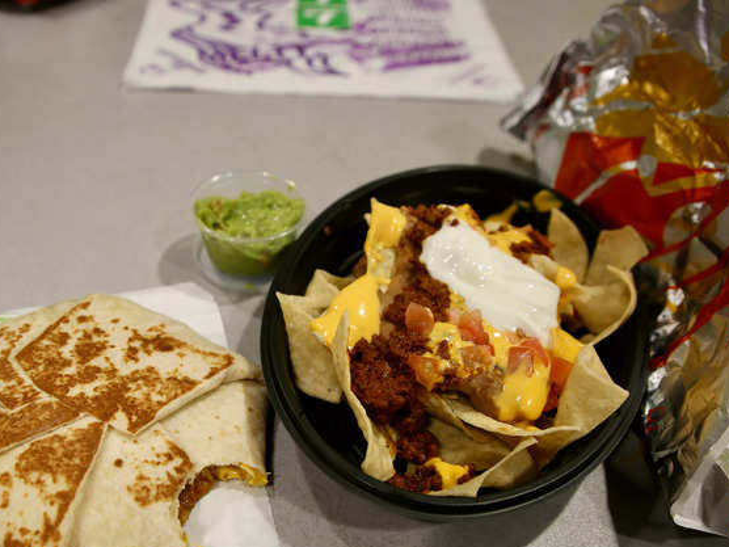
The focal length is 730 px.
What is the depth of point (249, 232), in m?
0.42
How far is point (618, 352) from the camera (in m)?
0.36
